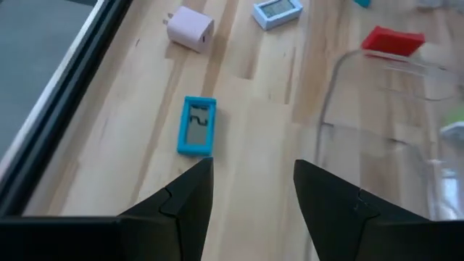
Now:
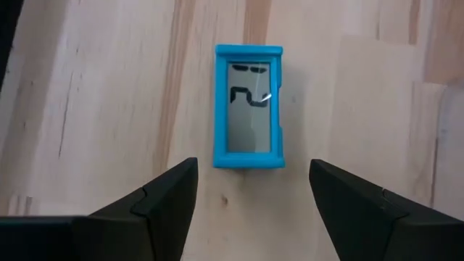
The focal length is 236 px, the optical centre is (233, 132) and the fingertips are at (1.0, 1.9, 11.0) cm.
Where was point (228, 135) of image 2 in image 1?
[186, 137]
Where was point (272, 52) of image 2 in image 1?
[211, 101]
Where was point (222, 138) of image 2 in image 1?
[183, 137]
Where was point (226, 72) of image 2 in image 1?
[188, 108]
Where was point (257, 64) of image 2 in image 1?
[203, 106]
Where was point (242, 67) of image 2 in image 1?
[196, 107]
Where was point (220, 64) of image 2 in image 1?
[186, 104]
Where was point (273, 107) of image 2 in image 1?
[209, 126]
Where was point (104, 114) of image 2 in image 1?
[126, 126]
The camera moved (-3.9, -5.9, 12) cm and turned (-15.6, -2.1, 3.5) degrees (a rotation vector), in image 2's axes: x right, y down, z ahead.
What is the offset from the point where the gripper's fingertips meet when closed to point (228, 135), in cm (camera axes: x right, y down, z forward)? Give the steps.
In image 1: (186, 137)
Lens distortion: small
Corrected for the turn = (186, 137) rotated by (15.6, 2.1, -3.5) degrees = (192, 74)
Parallax in y = 74 − 135 = -61 px
Pixels from centre = 74 − 132 = -58 px
Depth = (focal length × move down − pixels from centre × move ahead) / parallax = (236 × (-5.9) − (-58) × 12) / (-61) = (-1392.4 − (-696)) / (-61) = -696.4 / (-61) = 11.4 cm
Right of the camera = (x − centre x) × depth / focal length = (228 − 233) × 11.4 / 236 = -0.2 cm
Down from the camera = (y − centre y) × depth / focal length = (135 − 132) × 11.4 / 236 = 0.1 cm
Offset = (right, down, depth) − fingertips = (-0.2, 0.1, 11.4) − (1.0, 1.9, 11.0) = (-1.2, -1.8, 0.4) cm
Would closing now pinch that exact spot? maybe
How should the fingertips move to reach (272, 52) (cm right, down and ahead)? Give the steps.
In image 1: (211, 101)
Lens distortion: small
Corrected for the turn = (211, 101) rotated by (15.6, 2.1, -3.5) degrees = (214, 33)
Parallax in x = 214 − 272 = -58 px
Pixels from centre = 214 − 233 = -19 px
Depth = (focal length × move right − pixels from centre × move ahead) / parallax = (236 × (-3.9) − (-19) × 12) / (-58) = (-920.4 − (-228)) / (-58) = -692.4 / (-58) = 11.9 cm
Right of the camera = (x − centre x) × depth / focal length = (272 − 233) × 11.9 / 236 = 2.0 cm
Down from the camera = (y − centre y) × depth / focal length = (52 − 132) × 11.9 / 236 = -4.0 cm
Offset = (right, down, depth) − fingertips = (2.0, -4.0, 11.9) − (1.0, 1.9, 11.0) = (1.0, -5.9, 0.9) cm
Would closing now pinch that exact spot? no
